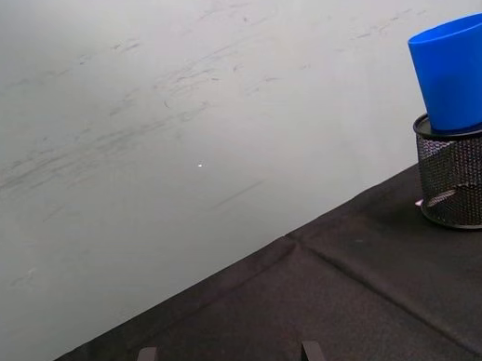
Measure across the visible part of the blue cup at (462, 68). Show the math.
Real span: about 9.2 cm
Opposite edges: (450, 22), (478, 122)
Apparent span = sqrt((478 - 450)^2 + (122 - 22)^2) = 104 px
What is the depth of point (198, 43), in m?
0.64
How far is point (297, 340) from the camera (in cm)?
30.5
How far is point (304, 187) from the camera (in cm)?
80.6
